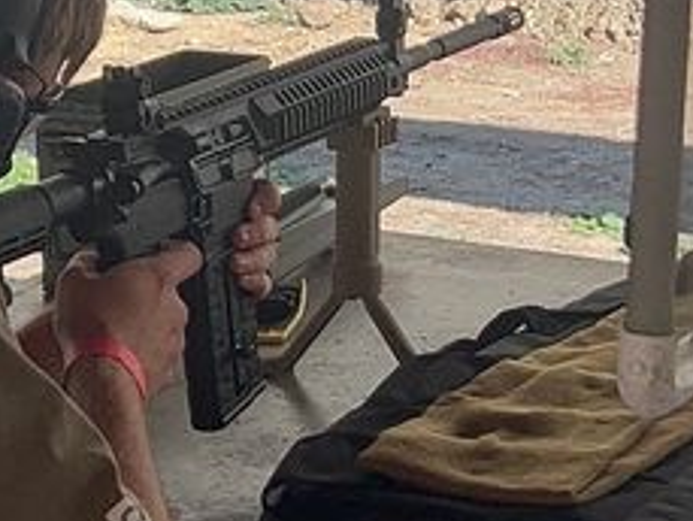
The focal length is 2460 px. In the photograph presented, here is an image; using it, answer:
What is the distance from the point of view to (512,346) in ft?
5.88

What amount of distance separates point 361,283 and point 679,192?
0.67 metres

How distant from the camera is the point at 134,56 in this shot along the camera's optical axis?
20.8ft

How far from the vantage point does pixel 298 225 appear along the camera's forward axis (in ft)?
7.04

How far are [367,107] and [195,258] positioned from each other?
344 mm

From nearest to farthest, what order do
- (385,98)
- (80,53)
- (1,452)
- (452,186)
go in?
(1,452) < (80,53) < (385,98) < (452,186)

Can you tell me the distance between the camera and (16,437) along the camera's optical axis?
1.09m

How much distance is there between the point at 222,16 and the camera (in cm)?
711

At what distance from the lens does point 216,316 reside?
1.65 metres

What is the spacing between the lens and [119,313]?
1431 millimetres

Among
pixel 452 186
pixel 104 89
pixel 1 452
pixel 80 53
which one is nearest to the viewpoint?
pixel 1 452

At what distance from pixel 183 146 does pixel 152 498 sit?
372 mm

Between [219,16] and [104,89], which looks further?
[219,16]

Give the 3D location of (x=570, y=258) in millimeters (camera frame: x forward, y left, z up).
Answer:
(2244, -203, 1)

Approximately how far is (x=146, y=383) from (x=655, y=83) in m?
0.34

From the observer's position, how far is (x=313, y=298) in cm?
208

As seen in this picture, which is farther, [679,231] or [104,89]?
[104,89]

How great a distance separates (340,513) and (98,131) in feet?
1.05

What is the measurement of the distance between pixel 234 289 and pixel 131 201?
18 cm

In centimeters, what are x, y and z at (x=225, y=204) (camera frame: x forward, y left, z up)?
(163, 8, 4)

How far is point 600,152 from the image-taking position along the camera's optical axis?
576cm

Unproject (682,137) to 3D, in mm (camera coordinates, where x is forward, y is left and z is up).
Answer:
(1262, -171, 63)

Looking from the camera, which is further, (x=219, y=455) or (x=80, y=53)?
(x=219, y=455)
